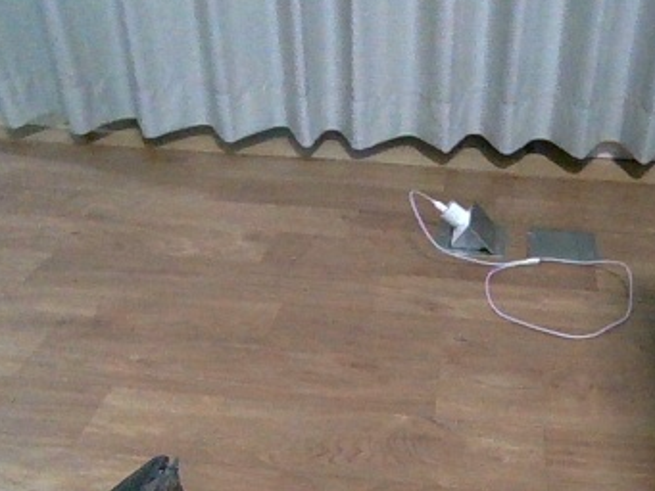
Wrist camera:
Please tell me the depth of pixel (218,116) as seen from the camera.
around 180 centimeters

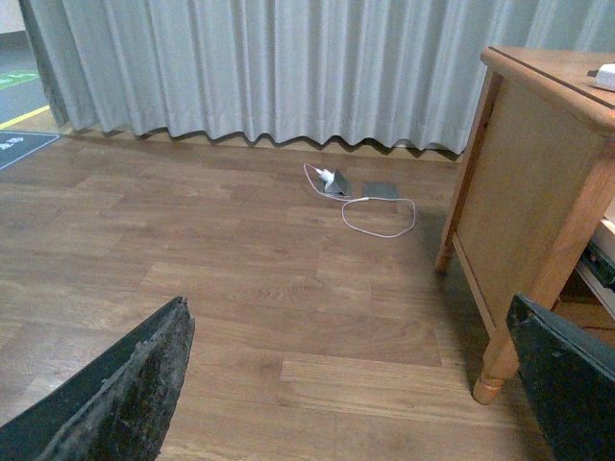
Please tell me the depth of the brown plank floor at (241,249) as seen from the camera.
around 108 centimeters

